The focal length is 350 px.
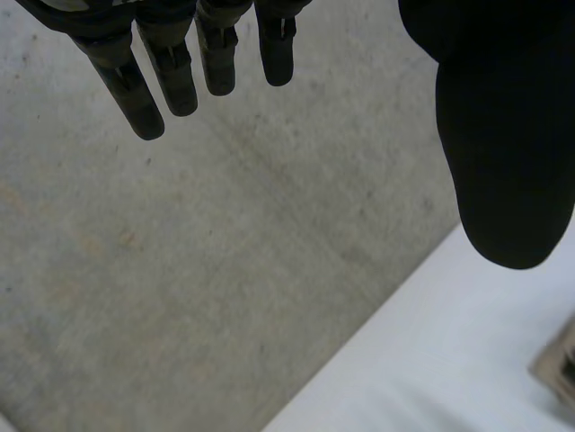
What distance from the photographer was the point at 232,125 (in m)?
0.67

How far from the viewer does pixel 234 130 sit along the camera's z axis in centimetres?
66.6

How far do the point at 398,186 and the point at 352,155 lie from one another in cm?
11.1

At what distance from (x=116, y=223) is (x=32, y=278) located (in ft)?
0.53

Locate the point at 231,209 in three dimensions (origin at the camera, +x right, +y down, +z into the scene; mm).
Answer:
(-105, -18, 648)

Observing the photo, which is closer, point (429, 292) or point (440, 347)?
point (440, 347)

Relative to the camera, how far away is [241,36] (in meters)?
0.69

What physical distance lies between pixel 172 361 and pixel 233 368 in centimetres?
10.6

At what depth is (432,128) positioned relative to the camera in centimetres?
72.6

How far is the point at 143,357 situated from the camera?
0.60 metres

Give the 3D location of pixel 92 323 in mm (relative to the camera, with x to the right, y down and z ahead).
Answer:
(-331, 177, 593)

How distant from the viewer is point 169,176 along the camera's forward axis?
2.096 feet

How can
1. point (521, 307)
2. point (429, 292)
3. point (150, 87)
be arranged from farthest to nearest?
point (150, 87)
point (429, 292)
point (521, 307)

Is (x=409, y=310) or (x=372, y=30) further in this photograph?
(x=372, y=30)

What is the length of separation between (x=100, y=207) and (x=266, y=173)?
30.0 cm

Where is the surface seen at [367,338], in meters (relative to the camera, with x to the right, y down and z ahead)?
(0.134, 0.202, 0.593)

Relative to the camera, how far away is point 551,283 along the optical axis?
364 millimetres

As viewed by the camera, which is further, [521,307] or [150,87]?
[150,87]

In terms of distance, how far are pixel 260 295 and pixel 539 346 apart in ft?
1.40

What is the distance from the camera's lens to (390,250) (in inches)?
26.85

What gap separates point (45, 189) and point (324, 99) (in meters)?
0.54

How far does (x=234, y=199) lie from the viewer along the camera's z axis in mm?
651

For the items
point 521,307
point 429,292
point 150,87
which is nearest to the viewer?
point 521,307
